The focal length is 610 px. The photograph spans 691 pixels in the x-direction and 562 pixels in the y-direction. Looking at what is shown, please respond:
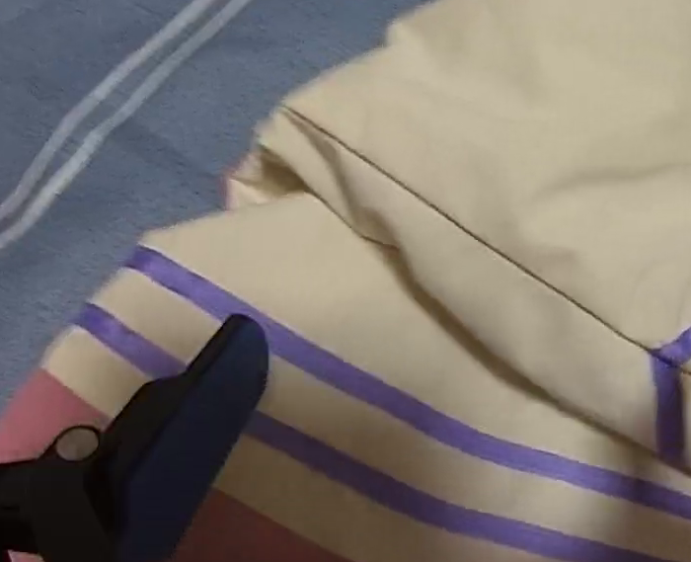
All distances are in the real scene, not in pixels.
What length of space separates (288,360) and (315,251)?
0.092 feet

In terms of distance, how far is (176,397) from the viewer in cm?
9.0

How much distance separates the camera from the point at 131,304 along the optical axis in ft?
0.479

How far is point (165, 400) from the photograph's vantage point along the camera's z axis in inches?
3.54

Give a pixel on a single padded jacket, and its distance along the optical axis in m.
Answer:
(570,130), 0.141 m

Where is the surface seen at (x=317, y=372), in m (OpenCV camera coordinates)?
(-0.007, 0.022, 0.143)

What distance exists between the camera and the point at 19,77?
0.203m

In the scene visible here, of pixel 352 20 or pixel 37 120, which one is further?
pixel 352 20

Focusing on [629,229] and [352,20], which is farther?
[352,20]

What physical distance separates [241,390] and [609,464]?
0.095 meters

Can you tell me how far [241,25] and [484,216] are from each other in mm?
134

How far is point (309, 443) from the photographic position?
138 millimetres

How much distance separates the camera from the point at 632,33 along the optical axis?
0.144m

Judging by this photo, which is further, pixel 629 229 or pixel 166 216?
pixel 166 216

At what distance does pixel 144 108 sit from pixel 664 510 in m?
0.203

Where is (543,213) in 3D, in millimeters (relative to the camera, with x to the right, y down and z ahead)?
(47, -16, 139)

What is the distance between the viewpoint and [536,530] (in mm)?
134

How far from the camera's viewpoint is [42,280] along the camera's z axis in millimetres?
169
